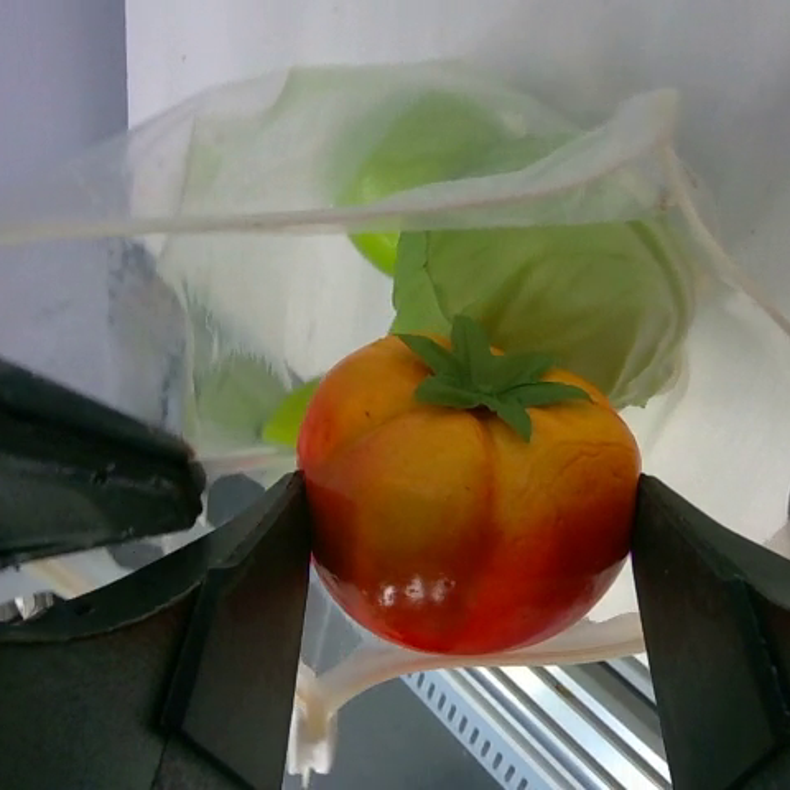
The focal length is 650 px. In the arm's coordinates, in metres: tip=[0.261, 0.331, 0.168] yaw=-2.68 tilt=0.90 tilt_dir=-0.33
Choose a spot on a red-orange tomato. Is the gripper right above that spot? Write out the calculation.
Red-orange tomato: at (468, 539)
Spot straight below the gripper: (735, 368)
Offset right in the image ≈ 0.019 m (measured in the arm's xy plane; from this camera angle, the point appears left of the landing spot)
Offset up in the image ≈ 0.003 m
Image right, in the arm's axes = (cos(yaw), sin(yaw)) = (cos(-2.68), sin(-2.68)) = (-0.895, -0.445)
Image up, in the arm's axes = (-sin(yaw), cos(yaw)) = (0.445, -0.895)
Move = offset right × image right + offset up × image up = 0.019 × (-0.895, -0.445) + 0.003 × (0.445, -0.895) = (-0.016, -0.011) m
Target = tip + move = (0.261, 0.331) + (-0.016, -0.011) = (0.245, 0.320) m
Length of the move = √((-0.016)² + (-0.011)²) = 0.019 m
Lined up (within 0.02 m)? 0.019 < 0.02, so yes
